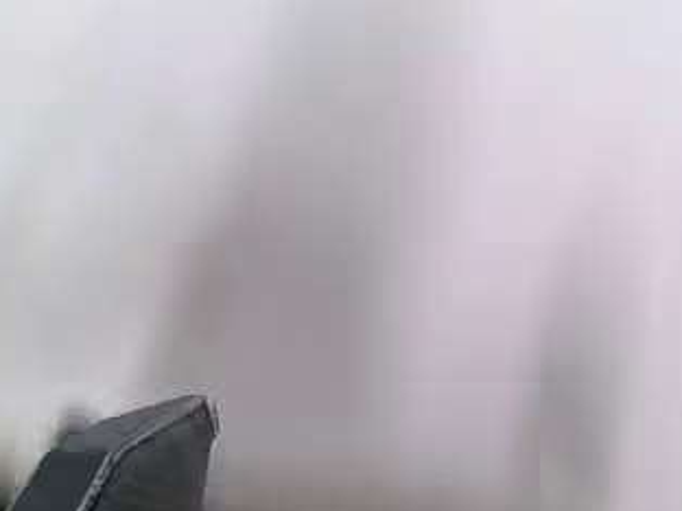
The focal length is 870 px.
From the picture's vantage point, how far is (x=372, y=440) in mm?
186

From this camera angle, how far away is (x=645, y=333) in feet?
0.621

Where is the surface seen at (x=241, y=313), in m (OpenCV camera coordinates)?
(-0.023, 0.014, 0.205)

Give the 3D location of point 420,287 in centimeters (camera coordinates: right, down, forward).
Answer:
(1.9, 0.8, 20.2)

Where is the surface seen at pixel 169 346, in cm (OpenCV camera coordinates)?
(-4.0, 2.2, 20.4)

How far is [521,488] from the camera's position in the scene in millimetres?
178

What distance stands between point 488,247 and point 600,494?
6.3 cm

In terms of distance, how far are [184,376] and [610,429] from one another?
9.6 centimetres

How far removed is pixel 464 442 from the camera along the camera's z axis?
7.25 inches

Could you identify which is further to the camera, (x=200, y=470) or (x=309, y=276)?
(x=309, y=276)

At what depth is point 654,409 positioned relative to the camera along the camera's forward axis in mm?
181

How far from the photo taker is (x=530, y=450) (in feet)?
0.595

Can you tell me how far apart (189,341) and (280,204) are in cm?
4.1

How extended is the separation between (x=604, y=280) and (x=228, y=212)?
93 millimetres

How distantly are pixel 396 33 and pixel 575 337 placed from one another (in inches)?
3.83

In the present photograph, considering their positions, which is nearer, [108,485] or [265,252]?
[108,485]

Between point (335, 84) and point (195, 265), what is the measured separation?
0.061 meters

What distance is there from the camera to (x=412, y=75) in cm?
23.0

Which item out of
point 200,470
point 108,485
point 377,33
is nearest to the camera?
point 108,485

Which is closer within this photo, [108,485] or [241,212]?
[108,485]

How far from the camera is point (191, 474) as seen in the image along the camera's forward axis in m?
0.093

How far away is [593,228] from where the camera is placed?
0.203 metres

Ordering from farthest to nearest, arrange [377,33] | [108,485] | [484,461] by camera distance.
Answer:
[377,33]
[484,461]
[108,485]
